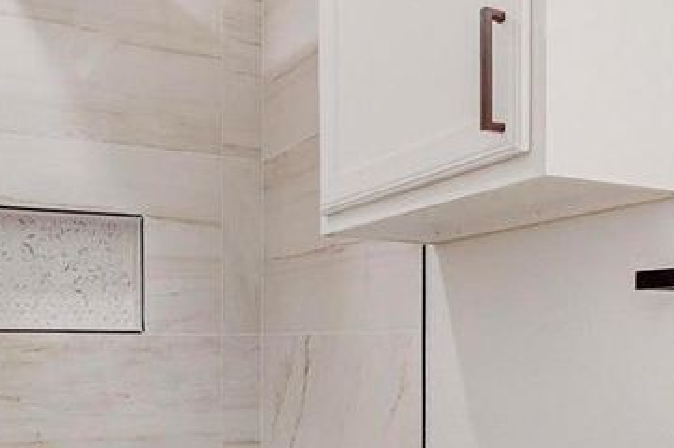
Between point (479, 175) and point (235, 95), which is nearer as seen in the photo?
point (479, 175)

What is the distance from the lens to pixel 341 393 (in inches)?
84.4

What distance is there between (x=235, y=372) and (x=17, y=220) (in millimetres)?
780

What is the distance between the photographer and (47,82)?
2.45 m

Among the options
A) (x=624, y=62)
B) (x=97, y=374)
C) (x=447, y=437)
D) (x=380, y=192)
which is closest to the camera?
(x=624, y=62)

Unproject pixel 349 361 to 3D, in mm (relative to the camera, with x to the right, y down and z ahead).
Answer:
(30, 354, 2117)

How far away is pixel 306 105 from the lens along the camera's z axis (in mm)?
2440

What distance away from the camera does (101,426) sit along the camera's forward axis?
238cm

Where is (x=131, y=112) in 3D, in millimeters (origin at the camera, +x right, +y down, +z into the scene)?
(-611, -321, 2551)

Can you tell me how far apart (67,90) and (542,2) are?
1.70 metres

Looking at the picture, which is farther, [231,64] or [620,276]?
[231,64]

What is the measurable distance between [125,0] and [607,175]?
6.00 ft

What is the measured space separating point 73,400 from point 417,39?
1.55 meters

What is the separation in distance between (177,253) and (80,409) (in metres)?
0.55

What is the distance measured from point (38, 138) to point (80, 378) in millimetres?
692

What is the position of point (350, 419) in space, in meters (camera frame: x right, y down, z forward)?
(0.03, 0.50, 2.09)

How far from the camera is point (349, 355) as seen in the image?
2.12 m

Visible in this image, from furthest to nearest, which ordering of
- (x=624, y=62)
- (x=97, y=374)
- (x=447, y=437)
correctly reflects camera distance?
1. (x=97, y=374)
2. (x=447, y=437)
3. (x=624, y=62)

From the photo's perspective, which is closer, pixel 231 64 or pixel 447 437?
pixel 447 437

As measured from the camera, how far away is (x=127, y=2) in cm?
260

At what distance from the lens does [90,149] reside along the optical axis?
2.48 m

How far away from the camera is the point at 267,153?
2.70 m

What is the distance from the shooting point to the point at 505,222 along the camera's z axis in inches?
60.3
